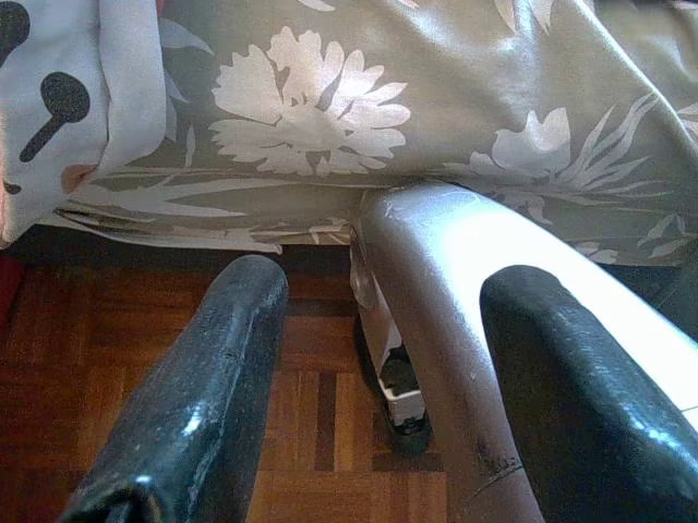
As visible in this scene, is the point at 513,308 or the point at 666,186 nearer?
the point at 513,308

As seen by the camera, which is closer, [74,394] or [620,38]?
[620,38]

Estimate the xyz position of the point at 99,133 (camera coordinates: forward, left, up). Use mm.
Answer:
(188, 107, 56)

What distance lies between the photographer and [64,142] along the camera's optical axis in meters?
0.179

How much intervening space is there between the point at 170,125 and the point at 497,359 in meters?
0.215

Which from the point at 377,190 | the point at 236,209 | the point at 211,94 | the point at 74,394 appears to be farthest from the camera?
the point at 74,394

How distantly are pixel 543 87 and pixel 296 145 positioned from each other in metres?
0.141

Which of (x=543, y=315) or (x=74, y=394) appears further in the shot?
(x=74, y=394)

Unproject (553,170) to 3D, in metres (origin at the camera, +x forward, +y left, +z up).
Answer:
(0.280, -0.130, 0.059)

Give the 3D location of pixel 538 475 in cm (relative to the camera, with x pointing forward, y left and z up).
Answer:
(7.6, -3.3, -3.7)

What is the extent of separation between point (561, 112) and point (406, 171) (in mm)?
94

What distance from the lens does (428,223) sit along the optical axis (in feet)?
0.755

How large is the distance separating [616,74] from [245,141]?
0.209 meters

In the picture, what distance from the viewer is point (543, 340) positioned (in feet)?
0.240

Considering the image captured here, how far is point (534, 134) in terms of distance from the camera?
0.253 m

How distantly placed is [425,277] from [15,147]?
0.565 ft

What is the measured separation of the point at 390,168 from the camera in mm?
275

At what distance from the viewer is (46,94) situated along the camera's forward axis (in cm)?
16.2

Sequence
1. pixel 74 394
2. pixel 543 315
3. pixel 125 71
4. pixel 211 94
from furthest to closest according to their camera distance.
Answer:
pixel 74 394 > pixel 211 94 > pixel 125 71 > pixel 543 315

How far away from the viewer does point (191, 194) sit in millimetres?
309

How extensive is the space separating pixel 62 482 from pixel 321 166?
55.2 centimetres

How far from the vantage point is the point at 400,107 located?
0.239 m

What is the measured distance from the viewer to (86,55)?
0.167 m
